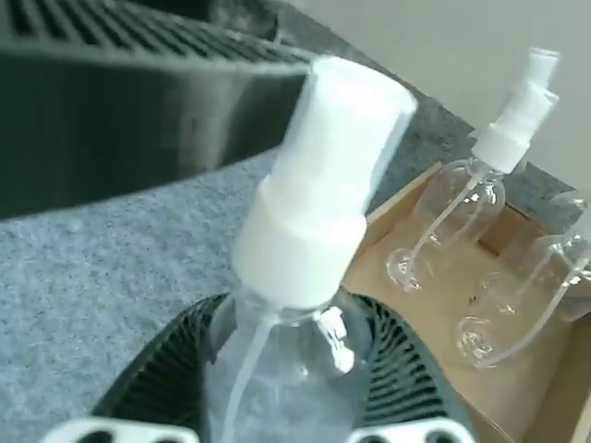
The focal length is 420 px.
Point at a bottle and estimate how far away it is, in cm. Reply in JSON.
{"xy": [460, 203], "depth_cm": 22.9}
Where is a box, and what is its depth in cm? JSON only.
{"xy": [532, 399], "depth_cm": 25.0}
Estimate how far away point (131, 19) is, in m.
0.091
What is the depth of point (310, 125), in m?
0.073
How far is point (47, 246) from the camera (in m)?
0.246
